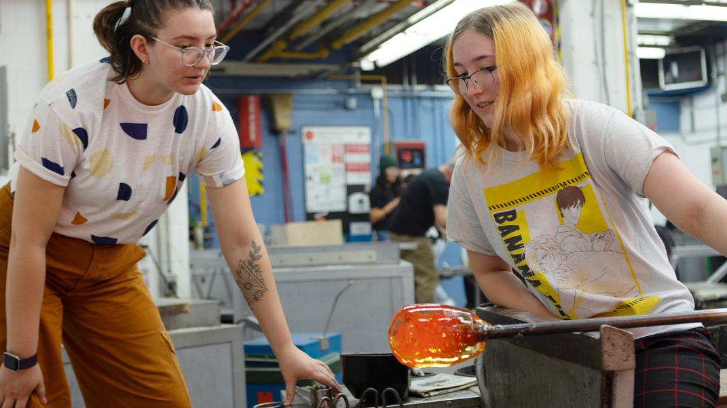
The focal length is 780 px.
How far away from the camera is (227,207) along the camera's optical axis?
1835 millimetres

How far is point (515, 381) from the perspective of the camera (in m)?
1.55

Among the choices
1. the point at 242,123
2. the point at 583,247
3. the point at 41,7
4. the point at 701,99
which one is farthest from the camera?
the point at 701,99

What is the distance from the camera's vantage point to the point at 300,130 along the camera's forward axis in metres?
9.55

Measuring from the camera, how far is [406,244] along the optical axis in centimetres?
561

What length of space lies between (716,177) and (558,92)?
854cm

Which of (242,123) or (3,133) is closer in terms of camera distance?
(3,133)

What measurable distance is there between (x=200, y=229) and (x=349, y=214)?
86.3 inches

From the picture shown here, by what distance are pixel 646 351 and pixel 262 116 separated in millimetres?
8405

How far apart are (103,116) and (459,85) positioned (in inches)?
29.3

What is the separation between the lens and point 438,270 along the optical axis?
19.3 feet

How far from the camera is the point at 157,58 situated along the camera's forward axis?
1581mm

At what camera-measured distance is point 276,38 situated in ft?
28.6

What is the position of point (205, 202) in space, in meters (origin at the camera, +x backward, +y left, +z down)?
(-8.66, 1.75, -0.02)

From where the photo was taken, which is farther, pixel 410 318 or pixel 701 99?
pixel 701 99

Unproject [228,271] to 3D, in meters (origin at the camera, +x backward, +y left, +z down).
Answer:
(-4.64, 0.80, 0.40)

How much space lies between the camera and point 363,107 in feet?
32.4

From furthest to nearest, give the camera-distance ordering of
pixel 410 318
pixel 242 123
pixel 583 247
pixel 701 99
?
pixel 701 99 → pixel 242 123 → pixel 583 247 → pixel 410 318

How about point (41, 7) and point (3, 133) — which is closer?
point (3, 133)

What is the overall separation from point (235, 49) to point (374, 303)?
585 centimetres

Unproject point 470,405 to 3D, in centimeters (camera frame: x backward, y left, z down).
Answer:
(-176, -24, 45)

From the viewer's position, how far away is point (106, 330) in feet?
5.93

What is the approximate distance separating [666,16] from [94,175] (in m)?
7.34
